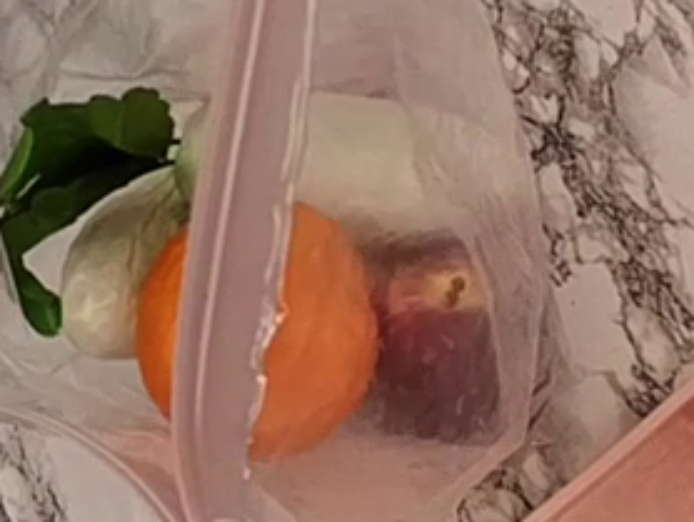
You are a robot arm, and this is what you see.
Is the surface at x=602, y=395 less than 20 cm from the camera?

no

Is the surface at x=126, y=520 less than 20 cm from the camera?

no

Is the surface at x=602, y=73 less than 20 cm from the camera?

no

